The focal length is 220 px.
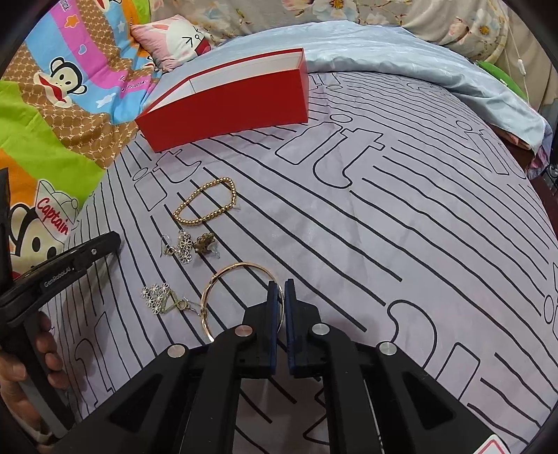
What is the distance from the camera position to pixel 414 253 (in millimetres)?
120

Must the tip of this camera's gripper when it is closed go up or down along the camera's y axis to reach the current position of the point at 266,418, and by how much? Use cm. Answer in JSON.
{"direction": "down", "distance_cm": 6.2}

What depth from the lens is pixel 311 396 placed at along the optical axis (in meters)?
0.090

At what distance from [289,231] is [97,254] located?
17.2 centimetres

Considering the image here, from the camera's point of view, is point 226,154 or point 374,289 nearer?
point 374,289

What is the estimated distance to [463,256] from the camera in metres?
0.108

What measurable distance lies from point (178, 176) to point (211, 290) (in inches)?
5.62

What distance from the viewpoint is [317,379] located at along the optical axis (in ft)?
0.311

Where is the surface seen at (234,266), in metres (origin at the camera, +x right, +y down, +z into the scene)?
(-0.031, 0.021, 0.144)

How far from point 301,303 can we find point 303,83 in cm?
23.0

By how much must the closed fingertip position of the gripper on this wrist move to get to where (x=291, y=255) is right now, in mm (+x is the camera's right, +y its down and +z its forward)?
(6, -23, 10)

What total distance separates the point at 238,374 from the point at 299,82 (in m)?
0.233

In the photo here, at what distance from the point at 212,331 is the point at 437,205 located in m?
0.183

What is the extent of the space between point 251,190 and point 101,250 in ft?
0.496

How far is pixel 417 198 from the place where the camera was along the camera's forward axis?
14.1 cm

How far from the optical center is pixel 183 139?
0.815ft

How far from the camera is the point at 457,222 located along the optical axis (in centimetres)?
12.2

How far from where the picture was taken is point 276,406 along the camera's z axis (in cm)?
8.9

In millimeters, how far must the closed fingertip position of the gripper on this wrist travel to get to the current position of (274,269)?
17

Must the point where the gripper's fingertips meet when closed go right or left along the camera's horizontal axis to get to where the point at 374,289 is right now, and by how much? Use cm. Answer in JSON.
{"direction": "right", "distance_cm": 5.4}

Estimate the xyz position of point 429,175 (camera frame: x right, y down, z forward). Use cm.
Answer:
(12.9, -5.2, 14.9)

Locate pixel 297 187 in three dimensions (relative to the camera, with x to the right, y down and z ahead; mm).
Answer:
(14, -38, 170)

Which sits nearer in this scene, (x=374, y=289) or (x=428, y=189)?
(x=374, y=289)

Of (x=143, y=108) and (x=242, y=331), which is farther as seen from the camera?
(x=143, y=108)

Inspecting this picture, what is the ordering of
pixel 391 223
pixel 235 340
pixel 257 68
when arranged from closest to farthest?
pixel 235 340 → pixel 391 223 → pixel 257 68

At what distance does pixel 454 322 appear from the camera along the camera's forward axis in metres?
0.090

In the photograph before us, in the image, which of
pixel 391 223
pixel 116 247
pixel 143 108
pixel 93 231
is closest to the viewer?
pixel 391 223
